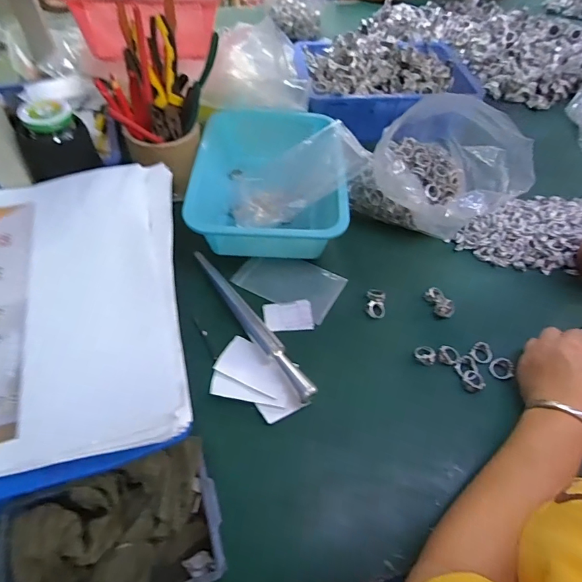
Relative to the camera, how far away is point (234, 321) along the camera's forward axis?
1.538 feet

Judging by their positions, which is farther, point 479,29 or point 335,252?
point 479,29

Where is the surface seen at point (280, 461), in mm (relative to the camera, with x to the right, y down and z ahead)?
(-10, 157, 372)

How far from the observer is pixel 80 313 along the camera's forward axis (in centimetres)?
34.3

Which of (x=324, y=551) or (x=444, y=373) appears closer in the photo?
(x=324, y=551)

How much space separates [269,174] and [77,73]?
0.333 meters

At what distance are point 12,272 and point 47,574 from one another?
24.7 cm

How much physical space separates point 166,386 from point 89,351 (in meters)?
0.077

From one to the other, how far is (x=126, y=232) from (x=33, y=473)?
21.1cm

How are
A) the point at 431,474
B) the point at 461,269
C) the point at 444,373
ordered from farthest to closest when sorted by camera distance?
the point at 461,269
the point at 444,373
the point at 431,474

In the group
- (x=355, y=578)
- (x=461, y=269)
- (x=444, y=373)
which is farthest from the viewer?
(x=461, y=269)

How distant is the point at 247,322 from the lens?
0.448m

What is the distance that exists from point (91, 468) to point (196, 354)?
16.4 cm

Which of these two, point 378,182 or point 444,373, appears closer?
point 444,373

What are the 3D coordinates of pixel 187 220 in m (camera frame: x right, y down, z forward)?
(-0.117, -0.080, 0.460)

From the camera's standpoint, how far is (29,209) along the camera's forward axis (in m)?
0.417

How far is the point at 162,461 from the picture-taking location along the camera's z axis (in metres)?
0.309

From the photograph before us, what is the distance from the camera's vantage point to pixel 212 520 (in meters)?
0.297

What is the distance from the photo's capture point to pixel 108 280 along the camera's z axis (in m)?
0.356

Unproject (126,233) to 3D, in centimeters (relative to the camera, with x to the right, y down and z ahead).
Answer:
(-15.6, -5.5, 38.6)

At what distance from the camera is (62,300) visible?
13.76 inches

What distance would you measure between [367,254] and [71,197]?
1.146 ft

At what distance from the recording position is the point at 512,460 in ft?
1.124
